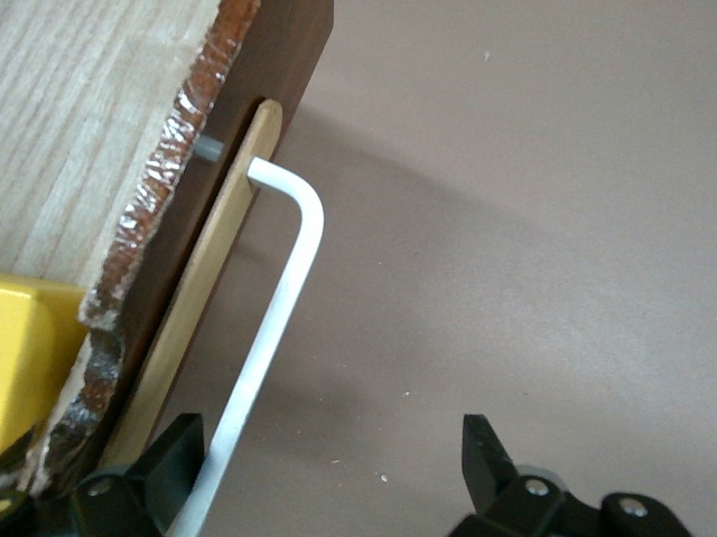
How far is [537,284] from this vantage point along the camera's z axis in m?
0.283

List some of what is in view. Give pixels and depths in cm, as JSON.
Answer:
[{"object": "block", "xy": [28, 358], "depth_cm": 11.9}, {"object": "white loop handle", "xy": [280, 290], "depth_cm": 13.2}]

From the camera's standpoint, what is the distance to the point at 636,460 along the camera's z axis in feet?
0.884

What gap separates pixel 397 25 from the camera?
30.1 cm

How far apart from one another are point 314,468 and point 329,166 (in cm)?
19.6

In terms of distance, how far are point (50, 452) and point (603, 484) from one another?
29.2cm

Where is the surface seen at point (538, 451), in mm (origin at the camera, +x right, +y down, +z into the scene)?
(111, 112, 271)

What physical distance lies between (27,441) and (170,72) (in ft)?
0.515

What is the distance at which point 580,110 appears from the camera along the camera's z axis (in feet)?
0.965

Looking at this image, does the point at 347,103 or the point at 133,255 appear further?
the point at 347,103

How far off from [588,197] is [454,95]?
11.4 cm

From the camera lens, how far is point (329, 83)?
298mm

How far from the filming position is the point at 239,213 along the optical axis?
0.150 meters

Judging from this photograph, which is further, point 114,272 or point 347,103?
point 347,103

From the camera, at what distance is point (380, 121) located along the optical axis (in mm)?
295

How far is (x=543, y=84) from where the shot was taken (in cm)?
29.6

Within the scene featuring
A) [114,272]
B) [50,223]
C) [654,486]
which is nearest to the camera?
[114,272]

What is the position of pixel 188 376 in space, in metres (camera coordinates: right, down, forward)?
(-0.112, 0.067, 0.279)
